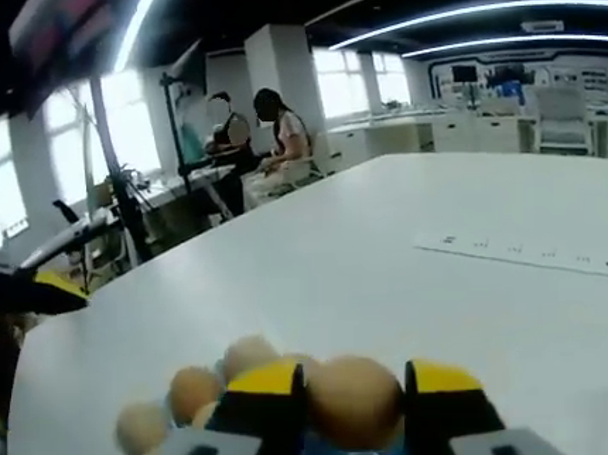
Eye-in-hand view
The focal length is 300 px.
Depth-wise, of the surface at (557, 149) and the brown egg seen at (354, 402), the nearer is the brown egg seen at (354, 402).
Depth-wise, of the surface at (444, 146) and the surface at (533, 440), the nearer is the surface at (533, 440).
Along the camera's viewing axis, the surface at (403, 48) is 525 cm out.
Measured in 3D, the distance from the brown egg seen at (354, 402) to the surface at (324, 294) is 21 cm.
